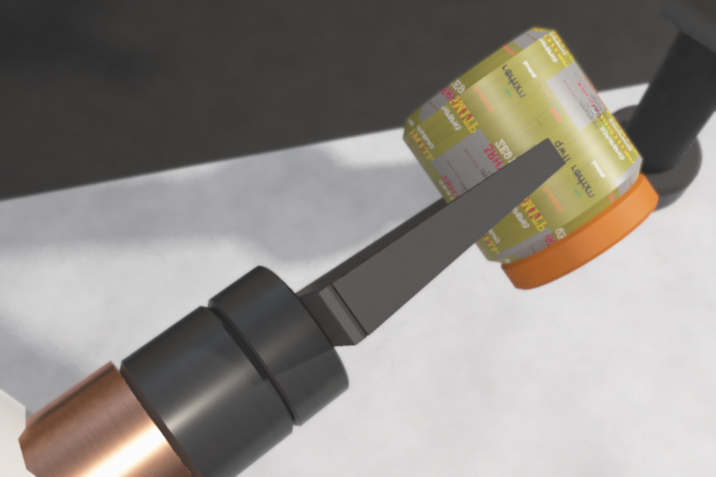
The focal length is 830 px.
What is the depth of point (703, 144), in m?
0.65
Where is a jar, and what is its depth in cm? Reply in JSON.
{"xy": [513, 122], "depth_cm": 34.0}
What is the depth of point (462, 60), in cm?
161.8
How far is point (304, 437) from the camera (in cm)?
56.4
